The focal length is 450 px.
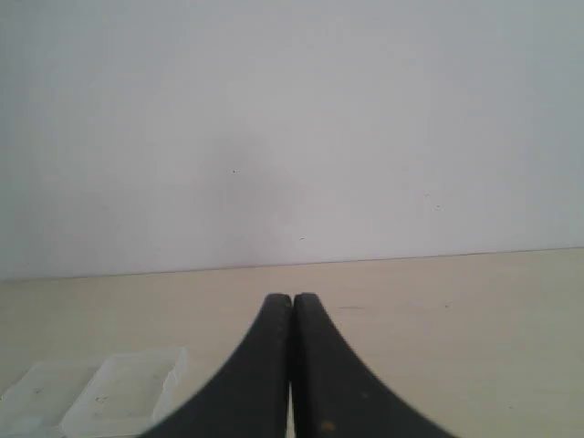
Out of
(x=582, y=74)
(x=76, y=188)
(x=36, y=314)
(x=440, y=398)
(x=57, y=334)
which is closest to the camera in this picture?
(x=440, y=398)

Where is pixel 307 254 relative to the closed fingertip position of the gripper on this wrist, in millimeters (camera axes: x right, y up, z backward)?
(29, -54, -603)

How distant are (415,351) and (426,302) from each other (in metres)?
0.103

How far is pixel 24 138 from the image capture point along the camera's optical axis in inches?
29.16

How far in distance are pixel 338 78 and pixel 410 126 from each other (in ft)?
0.396

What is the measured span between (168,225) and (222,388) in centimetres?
70.2

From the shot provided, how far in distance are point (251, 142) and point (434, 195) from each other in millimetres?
282

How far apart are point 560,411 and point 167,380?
374 mm

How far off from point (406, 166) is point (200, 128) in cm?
31.3

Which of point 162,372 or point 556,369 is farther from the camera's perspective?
point 162,372

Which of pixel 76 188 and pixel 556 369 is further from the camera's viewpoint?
pixel 76 188

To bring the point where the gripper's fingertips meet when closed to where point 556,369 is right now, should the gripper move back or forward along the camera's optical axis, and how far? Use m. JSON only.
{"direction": "forward", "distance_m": 0.315}

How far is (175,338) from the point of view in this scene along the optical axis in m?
0.573

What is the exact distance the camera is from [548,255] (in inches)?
25.85

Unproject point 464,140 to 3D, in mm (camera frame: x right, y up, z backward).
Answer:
(241, 84, -626)

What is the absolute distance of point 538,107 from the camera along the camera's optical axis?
59.7 cm

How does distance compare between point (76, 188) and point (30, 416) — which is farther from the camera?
point (76, 188)

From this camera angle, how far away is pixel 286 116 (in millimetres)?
657

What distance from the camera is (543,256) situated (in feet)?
2.141

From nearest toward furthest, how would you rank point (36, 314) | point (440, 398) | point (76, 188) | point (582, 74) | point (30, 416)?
point (440, 398)
point (30, 416)
point (582, 74)
point (36, 314)
point (76, 188)

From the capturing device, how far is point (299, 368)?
0.092m

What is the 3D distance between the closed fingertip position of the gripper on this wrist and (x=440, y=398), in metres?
0.361

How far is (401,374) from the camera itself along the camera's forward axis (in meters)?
0.454

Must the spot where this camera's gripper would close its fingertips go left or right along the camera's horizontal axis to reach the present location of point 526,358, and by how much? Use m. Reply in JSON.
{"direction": "right", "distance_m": 0.238}

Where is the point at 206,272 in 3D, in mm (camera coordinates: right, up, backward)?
(-139, -119, -749)

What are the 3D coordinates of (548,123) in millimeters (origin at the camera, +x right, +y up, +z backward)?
(342, 102, -602)

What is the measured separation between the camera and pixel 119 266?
0.791m
